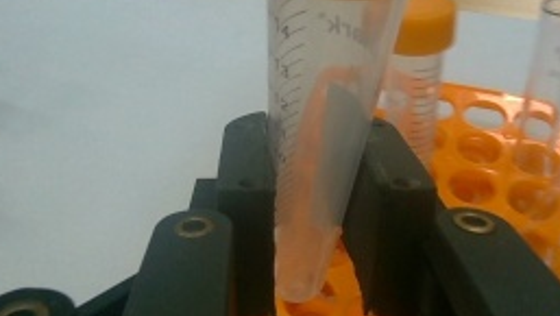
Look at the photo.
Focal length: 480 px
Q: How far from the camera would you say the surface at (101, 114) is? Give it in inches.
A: Looks like 13 in.
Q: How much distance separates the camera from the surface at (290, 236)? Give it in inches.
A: Roughly 4 in from the viewpoint.
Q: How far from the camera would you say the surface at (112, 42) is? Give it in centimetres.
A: Somewhere near 38 cm.
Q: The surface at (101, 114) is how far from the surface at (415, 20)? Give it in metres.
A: Looks like 0.25 m.
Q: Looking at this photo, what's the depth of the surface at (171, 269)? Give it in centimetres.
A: Depth: 6 cm.
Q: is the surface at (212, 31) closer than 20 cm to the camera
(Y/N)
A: N
